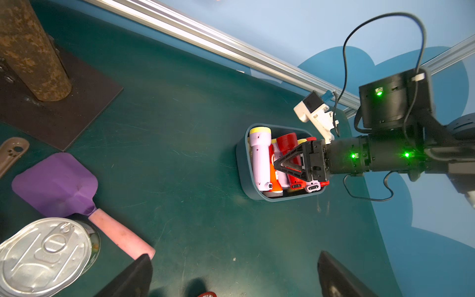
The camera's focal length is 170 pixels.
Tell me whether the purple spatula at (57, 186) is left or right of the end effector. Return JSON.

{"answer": "left"}

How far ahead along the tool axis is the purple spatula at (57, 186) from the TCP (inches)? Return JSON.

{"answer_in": 4.7}

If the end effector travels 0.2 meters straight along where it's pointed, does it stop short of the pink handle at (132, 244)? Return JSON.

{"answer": false}

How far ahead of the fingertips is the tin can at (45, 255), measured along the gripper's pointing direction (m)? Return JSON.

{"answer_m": 0.050}

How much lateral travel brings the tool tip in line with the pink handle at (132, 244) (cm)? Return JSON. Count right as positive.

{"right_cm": -14.7}

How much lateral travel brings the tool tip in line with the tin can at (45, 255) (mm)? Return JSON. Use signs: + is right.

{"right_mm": -201}

